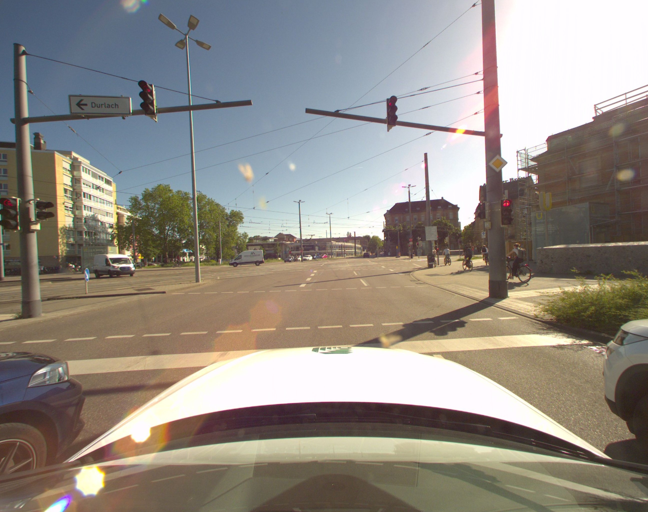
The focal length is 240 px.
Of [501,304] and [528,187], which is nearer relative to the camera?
[501,304]

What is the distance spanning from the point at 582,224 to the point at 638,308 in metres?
18.5

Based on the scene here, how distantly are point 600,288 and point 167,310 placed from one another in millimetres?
10278

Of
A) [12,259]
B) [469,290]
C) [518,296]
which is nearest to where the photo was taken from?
[518,296]

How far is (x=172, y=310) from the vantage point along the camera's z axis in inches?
282

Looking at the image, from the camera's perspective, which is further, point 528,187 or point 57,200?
point 57,200

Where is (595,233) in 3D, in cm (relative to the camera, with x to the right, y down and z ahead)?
(1871, -149, 1699)

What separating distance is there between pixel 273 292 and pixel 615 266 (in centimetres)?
1489

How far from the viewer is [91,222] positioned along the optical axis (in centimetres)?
5360

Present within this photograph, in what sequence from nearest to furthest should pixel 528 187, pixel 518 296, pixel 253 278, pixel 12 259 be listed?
1. pixel 518 296
2. pixel 253 278
3. pixel 528 187
4. pixel 12 259

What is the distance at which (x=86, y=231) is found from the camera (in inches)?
2033

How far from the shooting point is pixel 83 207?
51177mm

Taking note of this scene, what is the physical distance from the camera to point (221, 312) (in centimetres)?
681

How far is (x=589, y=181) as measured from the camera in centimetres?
2327

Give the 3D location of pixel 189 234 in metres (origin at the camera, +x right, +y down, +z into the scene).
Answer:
(-34.68, -4.97, 60.33)

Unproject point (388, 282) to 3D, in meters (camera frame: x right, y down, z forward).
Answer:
(3.27, 1.50, 13.22)

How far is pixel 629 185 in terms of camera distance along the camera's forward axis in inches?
781

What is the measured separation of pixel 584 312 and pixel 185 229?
6847cm

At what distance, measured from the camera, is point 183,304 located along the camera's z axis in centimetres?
824

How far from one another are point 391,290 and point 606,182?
88.2 feet

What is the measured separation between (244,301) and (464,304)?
7.08 meters

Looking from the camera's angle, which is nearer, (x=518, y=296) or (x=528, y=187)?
(x=518, y=296)

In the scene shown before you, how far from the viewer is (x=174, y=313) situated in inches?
263
